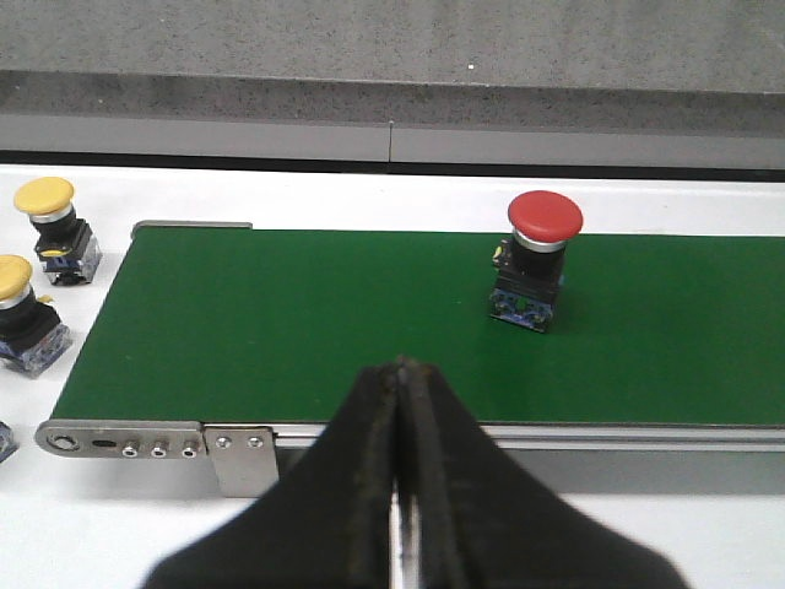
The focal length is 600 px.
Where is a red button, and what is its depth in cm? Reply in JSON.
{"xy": [543, 215], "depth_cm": 31.7}
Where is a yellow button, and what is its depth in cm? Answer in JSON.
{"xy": [47, 195], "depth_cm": 41.5}
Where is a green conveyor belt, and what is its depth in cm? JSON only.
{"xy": [229, 325], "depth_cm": 34.5}
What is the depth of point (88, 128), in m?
0.548
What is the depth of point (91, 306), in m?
0.444
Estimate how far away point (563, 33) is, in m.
0.591
